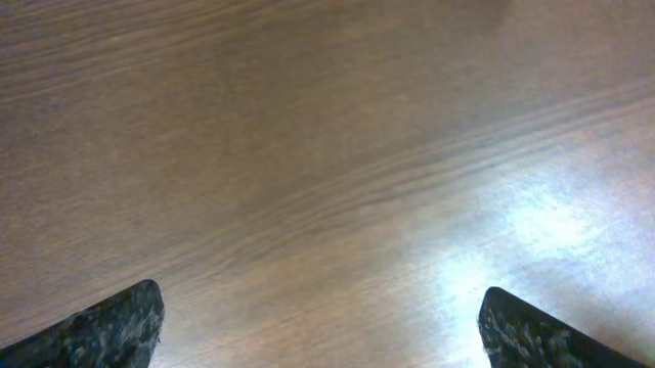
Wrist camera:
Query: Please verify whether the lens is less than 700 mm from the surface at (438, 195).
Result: yep
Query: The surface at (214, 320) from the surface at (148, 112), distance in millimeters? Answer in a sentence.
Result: The 3D distance between the surface at (214, 320) and the surface at (148, 112) comes to 173 mm.
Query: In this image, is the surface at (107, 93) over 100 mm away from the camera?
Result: yep
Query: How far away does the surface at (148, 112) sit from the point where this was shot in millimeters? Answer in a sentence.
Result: The surface at (148, 112) appears at a camera distance of 243 mm.
